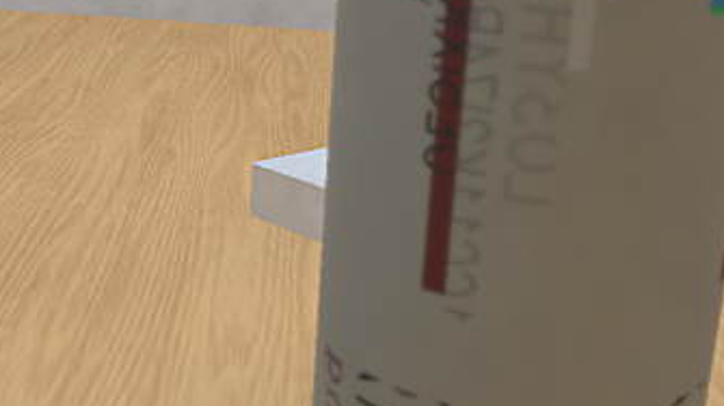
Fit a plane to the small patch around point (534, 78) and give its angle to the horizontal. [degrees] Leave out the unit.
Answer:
90
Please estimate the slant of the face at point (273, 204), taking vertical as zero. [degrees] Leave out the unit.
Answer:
0
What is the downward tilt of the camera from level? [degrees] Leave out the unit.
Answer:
18
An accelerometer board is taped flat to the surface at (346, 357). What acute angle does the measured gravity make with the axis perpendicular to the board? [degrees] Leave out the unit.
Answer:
90
